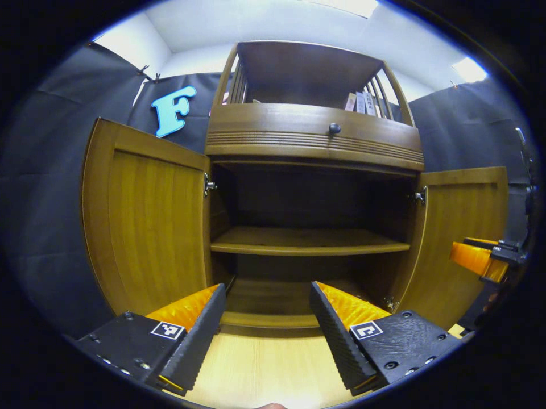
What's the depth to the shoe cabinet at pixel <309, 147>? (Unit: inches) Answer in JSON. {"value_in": 13.6}
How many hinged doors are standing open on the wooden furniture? Two doors
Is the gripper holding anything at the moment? No, the gripper's jaws are open and holding nothing.
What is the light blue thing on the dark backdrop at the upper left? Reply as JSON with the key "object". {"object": "letter F"}
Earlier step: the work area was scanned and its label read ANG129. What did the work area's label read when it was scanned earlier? ANG129
